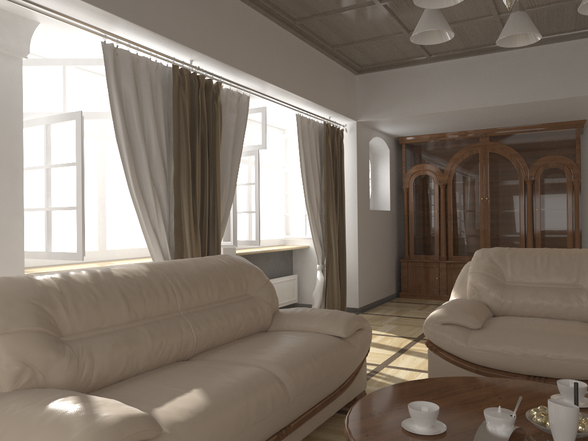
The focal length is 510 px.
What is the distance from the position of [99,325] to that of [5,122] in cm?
154

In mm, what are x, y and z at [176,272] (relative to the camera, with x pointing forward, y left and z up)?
(2633, 607, -269)

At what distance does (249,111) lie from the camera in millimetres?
5019

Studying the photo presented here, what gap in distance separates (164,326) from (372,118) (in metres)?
4.32

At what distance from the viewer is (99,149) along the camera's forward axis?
405 cm

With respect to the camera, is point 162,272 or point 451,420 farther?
point 162,272

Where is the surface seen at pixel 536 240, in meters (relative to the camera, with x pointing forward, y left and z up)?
(6.46, -3.08, -0.25)

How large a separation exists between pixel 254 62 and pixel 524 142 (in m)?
4.05

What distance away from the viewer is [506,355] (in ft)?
9.59

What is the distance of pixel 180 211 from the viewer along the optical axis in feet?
11.6

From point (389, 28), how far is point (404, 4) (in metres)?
0.53

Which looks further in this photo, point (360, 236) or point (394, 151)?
point (394, 151)

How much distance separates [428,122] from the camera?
6.23m

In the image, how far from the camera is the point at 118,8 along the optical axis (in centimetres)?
295

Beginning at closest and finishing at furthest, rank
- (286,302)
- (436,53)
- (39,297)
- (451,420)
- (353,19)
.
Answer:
(451,420)
(39,297)
(353,19)
(436,53)
(286,302)

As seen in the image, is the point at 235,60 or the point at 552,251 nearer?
the point at 552,251

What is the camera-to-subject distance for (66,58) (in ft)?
11.3

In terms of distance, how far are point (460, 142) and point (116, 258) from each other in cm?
481

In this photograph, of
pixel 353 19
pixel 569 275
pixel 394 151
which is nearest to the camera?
pixel 569 275

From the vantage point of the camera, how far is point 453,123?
6.33 metres

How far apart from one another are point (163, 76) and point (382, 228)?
409 cm

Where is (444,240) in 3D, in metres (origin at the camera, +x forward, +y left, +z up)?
(6.99, -2.06, -0.28)

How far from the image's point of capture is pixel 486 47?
527cm
